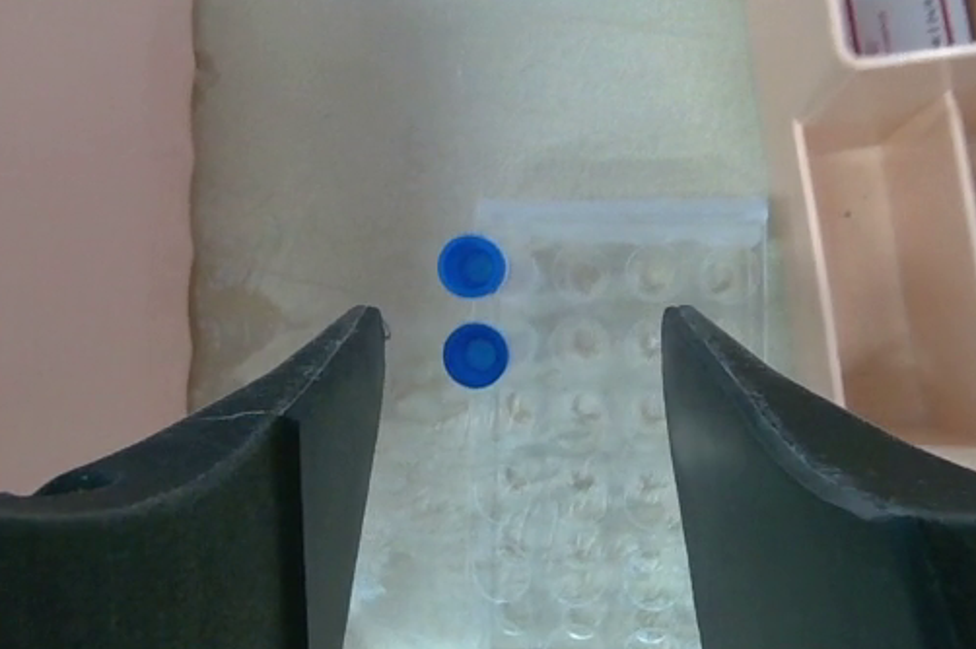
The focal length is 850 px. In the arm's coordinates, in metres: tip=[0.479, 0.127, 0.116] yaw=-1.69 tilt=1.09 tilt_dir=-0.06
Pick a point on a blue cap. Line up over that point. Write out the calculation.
Blue cap: pixel (477, 350)
Where the gripper would land: (567, 352)
Offset right in the image: about -0.011 m
Offset up in the image: about -0.003 m
Image right, in the arm's axes = (cos(yaw), sin(yaw)) = (cos(-1.69), sin(-1.69)) = (-0.119, -0.993)
Image up, in the arm's axes = (-sin(yaw), cos(yaw)) = (0.993, -0.119)
Move = offset right * image right + offset up * image up = -0.011 * (-0.119, -0.993) + (-0.003) * (0.993, -0.119) = (-0.002, 0.011) m
Goal = tip + move = (0.479, 0.127) + (-0.002, 0.011) = (0.477, 0.138) m
Distance to move = sqrt((-0.002)^2 + 0.011^2) = 0.011 m
Lined up before moving (within 0.02 m)? 0.011 < 0.02, so yes
